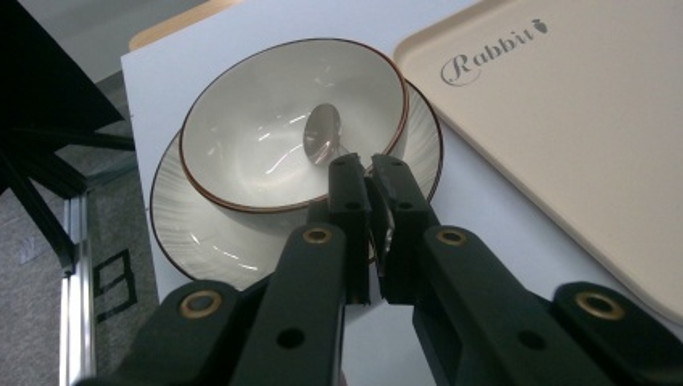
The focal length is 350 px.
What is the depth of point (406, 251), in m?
0.086
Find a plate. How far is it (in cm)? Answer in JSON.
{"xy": [224, 250], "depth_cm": 20.2}
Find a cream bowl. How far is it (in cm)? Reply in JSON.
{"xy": [247, 166], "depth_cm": 21.1}
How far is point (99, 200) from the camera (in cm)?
124.6
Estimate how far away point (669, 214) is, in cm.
17.5
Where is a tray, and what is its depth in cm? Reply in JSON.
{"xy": [548, 78], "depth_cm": 24.3}
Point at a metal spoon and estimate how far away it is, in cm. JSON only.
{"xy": [322, 148], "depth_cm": 20.7}
